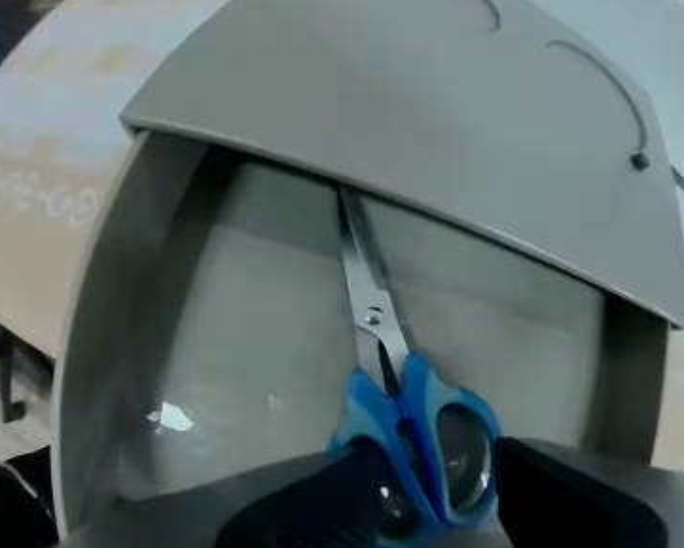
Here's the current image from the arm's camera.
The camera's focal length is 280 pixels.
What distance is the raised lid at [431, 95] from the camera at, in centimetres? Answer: 9.1 cm
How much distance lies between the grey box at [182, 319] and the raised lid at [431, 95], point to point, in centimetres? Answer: 12.4 cm
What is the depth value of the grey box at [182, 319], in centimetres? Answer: 11.4 cm
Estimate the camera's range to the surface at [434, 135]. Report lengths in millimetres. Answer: 85 mm
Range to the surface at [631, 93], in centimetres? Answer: 11.2 cm
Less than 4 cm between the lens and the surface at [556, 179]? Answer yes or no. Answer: no
